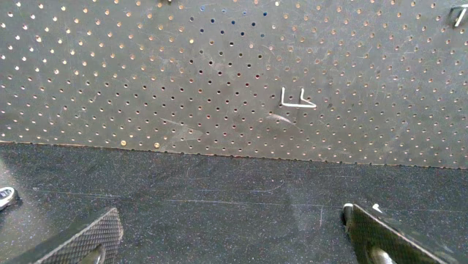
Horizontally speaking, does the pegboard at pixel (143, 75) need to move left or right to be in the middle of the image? right
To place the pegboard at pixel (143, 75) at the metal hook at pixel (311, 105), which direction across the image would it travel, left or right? right
